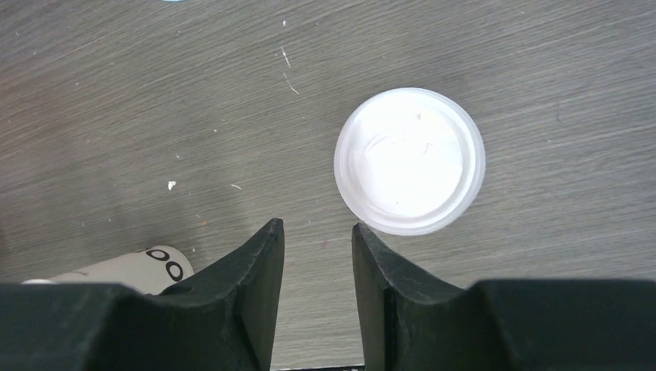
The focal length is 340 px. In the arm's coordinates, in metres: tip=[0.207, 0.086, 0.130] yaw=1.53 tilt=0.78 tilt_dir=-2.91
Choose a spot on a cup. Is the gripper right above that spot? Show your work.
Cup: pixel (148, 270)
Where the gripper would land: (348, 202)
Error right in the picture ≈ -0.161 m
Error up in the picture ≈ -0.061 m
Picture right, in the arm's axes = (cos(yaw), sin(yaw)) = (cos(1.53), sin(1.53)) = (0.041, 0.999)
Picture up, in the arm's axes = (-sin(yaw), cos(yaw)) = (-0.999, 0.041)
Move = error right × picture right + error up × picture up = -0.161 × (0.041, 0.999) + (-0.061) × (-0.999, 0.041) = (0.054, -0.163) m
New position = tip + move = (0.207, 0.086) + (0.054, -0.163) = (0.261, -0.077) m
Length of the move = √(0.054² + (-0.163)²) = 0.172 m
Lined up (within 0.02 m)? 0.172 ≥ 0.02, so no
